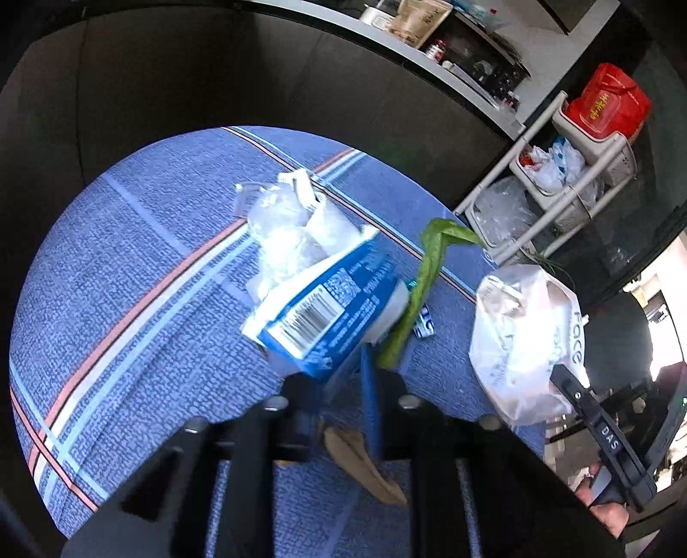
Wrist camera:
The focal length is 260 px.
Prompt: Camera distance of the surface at <281, 187>?
Response: approx. 14.2 cm

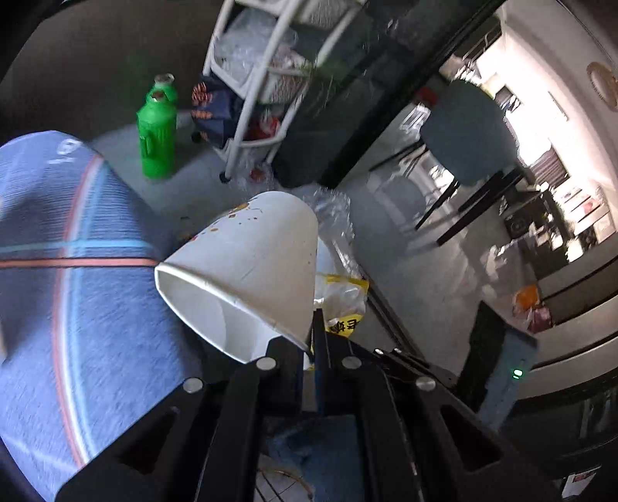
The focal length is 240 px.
Prompt: Camera distance of the surface at <432, 121>?
Response: approx. 98.5 cm

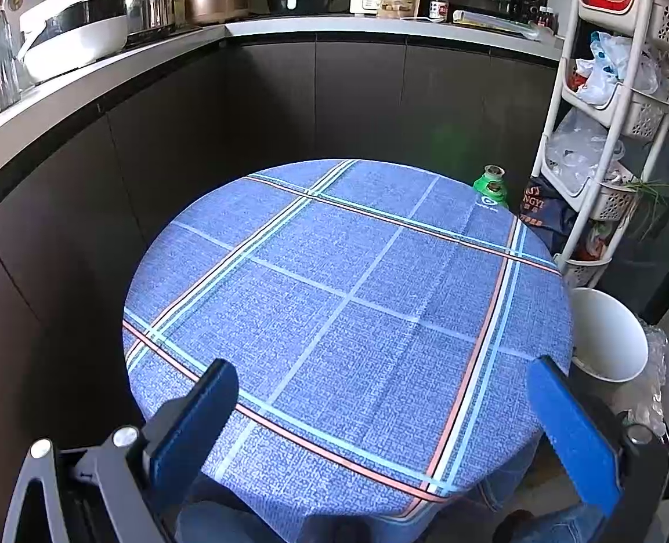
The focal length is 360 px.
Prompt: Camera distance of the surface at <513, 62>?
Response: approx. 98.1 cm

